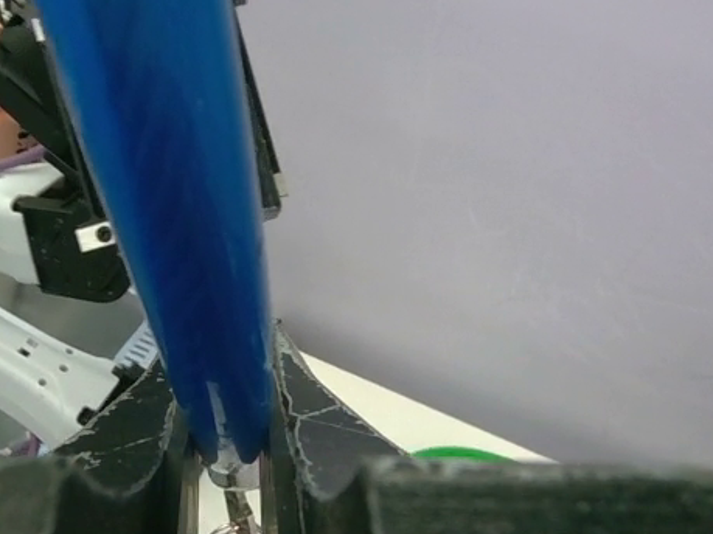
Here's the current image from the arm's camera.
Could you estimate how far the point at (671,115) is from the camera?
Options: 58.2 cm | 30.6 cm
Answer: 58.2 cm
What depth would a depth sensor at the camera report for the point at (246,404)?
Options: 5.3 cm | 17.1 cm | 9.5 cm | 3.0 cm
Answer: 9.5 cm
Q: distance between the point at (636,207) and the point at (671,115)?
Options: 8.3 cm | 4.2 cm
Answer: 8.3 cm
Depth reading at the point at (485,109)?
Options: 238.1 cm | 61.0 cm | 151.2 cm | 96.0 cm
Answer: 61.0 cm
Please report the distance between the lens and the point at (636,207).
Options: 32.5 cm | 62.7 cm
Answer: 62.7 cm
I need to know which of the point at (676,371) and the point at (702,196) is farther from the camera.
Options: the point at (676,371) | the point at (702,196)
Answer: the point at (676,371)
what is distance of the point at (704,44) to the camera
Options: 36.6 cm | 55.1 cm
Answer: 55.1 cm
